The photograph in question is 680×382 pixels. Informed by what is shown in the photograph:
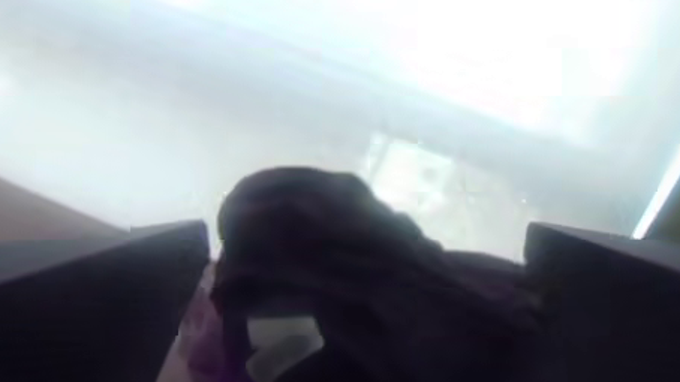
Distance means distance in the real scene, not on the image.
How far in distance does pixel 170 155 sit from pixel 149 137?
1.44 inches

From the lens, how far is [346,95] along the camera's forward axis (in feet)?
2.022

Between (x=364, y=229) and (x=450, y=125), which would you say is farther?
(x=450, y=125)

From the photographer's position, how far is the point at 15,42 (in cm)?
57.8

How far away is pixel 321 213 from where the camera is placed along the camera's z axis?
342mm

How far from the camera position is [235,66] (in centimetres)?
59.9

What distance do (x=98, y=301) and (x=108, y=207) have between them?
53.5 cm

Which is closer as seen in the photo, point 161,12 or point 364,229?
point 364,229

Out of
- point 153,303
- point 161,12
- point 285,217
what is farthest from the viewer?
point 161,12

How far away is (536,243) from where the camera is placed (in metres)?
0.098

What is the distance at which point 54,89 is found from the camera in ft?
2.002

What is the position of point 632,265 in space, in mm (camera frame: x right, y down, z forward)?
(42, 13, 67)

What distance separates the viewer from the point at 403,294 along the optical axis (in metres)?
0.300

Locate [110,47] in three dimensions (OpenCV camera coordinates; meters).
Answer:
(-0.293, -0.170, 0.585)

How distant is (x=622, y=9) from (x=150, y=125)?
2.056 ft

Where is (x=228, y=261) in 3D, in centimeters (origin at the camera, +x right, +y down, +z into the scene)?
(-6.8, 4.4, 31.1)

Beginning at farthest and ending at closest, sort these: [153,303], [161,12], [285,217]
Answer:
1. [161,12]
2. [285,217]
3. [153,303]

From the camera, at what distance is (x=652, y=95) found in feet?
2.000

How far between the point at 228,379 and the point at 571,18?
54.6cm

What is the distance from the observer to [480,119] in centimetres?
63.1

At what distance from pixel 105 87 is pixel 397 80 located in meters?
0.376

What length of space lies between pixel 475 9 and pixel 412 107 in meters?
0.142

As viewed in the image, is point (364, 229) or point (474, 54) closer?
point (364, 229)
